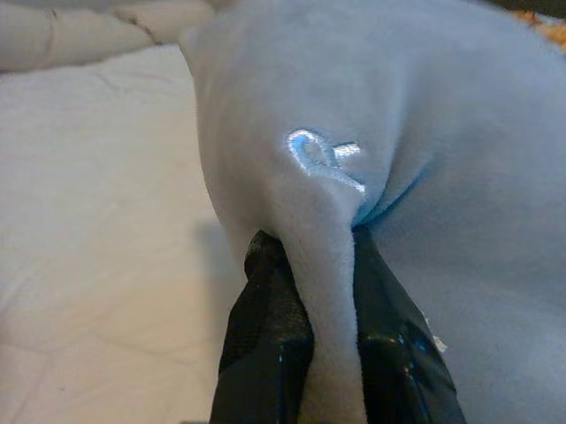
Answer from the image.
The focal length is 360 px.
1. whats closer to the camera point [412, 139] or point [423, 26]
point [412, 139]
2. Point [393, 157] — depth? Measure in m. Number only.
0.098
3. Where along the depth axis is point [295, 62], counting from the camera? Measure in m. Number only.
0.111
4. depth of point [388, 278]
Measure in m. Number only.
0.065
5. what is distance of point [472, 51] to the camera
Measure in m. Number only.
0.128
6. Compute the norm of the vector from point [388, 278] to point [423, 26]. Measure in m. Number only.
0.116
